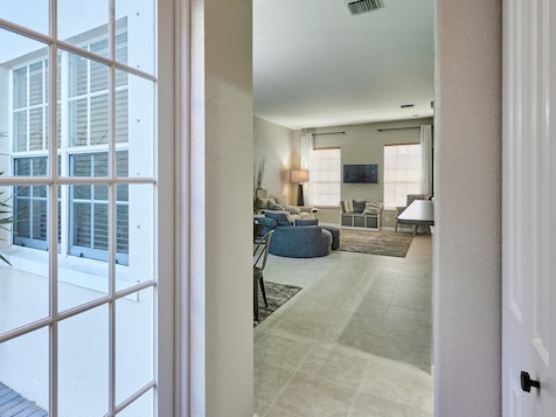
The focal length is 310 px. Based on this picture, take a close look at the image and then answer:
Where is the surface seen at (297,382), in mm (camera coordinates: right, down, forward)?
(121, 1144, 2159)

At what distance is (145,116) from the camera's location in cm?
111

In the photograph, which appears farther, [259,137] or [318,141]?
[318,141]

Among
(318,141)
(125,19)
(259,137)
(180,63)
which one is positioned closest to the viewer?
(125,19)

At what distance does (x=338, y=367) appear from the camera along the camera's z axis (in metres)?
2.33

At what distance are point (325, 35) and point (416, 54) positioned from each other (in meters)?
1.26

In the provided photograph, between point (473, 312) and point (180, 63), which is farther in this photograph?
point (180, 63)

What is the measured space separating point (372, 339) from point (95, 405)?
2246 mm

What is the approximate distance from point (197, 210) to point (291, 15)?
89.2 inches

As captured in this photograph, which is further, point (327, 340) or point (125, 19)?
point (327, 340)

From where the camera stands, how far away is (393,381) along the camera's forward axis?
7.19 ft

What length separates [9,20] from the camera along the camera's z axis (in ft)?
2.31

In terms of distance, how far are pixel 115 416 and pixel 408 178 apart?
824cm

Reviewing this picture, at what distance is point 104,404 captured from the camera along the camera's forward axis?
1044 mm

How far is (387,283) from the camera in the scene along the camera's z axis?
13.7ft

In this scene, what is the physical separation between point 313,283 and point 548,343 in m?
3.59

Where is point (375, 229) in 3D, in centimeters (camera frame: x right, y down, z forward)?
(254, 50, 822)

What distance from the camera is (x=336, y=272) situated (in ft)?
15.1

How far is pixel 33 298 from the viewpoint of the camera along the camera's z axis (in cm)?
83

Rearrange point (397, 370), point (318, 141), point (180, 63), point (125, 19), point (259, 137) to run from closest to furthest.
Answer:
point (125, 19), point (180, 63), point (397, 370), point (259, 137), point (318, 141)

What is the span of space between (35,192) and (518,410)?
1.38 metres

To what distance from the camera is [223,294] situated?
1425mm

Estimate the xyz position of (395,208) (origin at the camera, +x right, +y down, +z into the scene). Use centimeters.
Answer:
(309, -5, 826)
